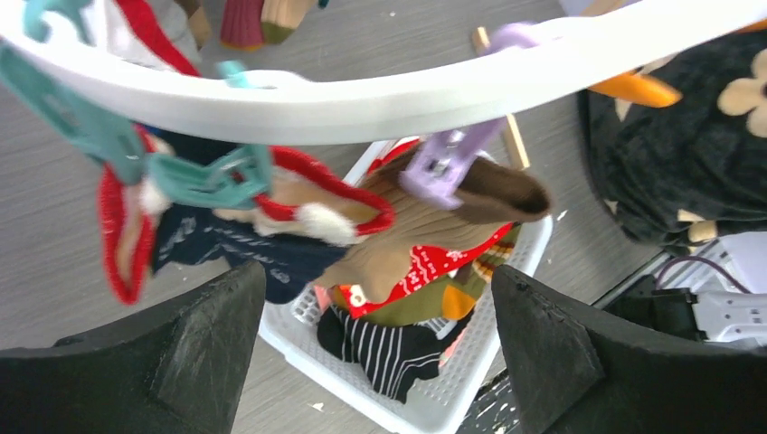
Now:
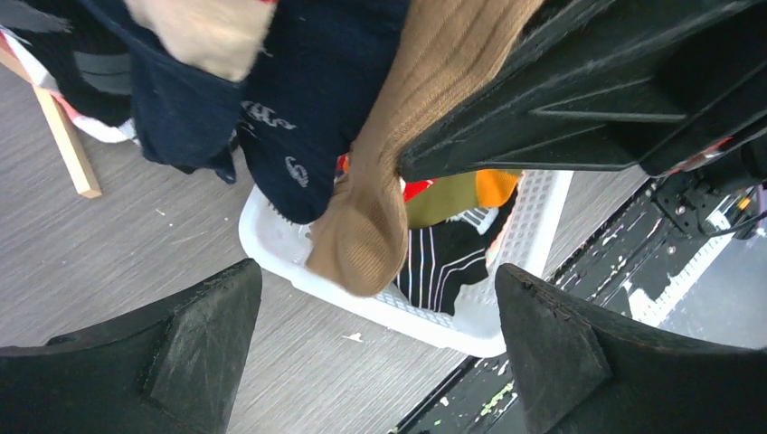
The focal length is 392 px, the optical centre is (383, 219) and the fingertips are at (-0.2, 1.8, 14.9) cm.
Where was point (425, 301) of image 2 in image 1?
[385, 388]
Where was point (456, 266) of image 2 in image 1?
[414, 362]
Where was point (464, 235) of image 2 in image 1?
[426, 338]
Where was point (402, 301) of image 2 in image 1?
[366, 385]
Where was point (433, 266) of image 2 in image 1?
[397, 359]
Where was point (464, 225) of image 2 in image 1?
[427, 330]
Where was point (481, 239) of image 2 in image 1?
[439, 343]
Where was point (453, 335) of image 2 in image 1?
[403, 424]
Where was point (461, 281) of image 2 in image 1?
[416, 375]
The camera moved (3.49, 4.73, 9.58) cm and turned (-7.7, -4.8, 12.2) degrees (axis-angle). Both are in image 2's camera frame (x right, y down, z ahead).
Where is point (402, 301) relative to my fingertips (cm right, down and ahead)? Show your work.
Same point in image 1: (366, 385)
Lens distortion: small
Corrected for the turn = (366, 385) rotated by (7.7, 4.8, -12.2) degrees = (427, 323)
Parallax in x = 427 - 402 = 25 px
Pixels from centre = 427 - 383 = 44 px
Depth = (focal length * move right - pixels from centre * move ahead) / parallax = (392 * 3.49 - 44 * 9.58) / 25 = (1368.08 - 421.52) / 25 = 946.56 / 25 = 37.9 cm
Right of the camera = (x - centre x) * depth / focal length = (402 - 383) * 37.9 / 392 = 1.8 cm
Down from the camera = (y - centre y) * depth / focal length = (301 - 219) * 37.9 / 392 = 7.9 cm
From the fingertips = (right, down, depth) - fingertips = (1.8, 7.9, 37.9) - (-0.2, 1.8, 14.9) = (2.0, 6.1, 23.0) cm
Is that point where the fingertips would close? no
